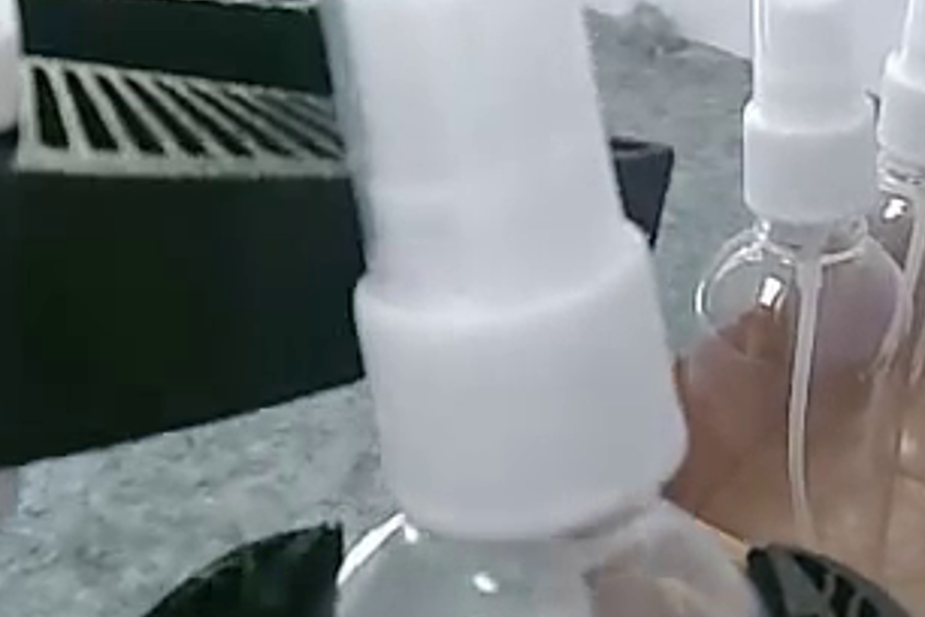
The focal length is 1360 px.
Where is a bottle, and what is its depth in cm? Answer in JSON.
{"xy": [802, 310], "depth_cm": 24.1}
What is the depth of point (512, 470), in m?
0.096
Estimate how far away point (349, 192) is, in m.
0.100
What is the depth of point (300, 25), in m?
0.146
